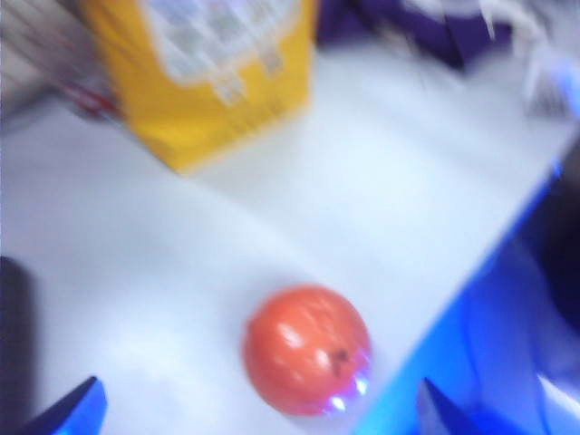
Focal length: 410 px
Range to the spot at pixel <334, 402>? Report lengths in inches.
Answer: Around 8.9in.
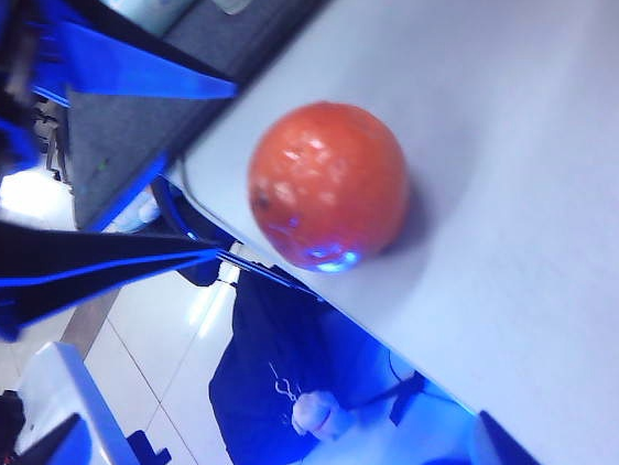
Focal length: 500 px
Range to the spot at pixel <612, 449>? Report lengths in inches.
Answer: Around 6.5in.
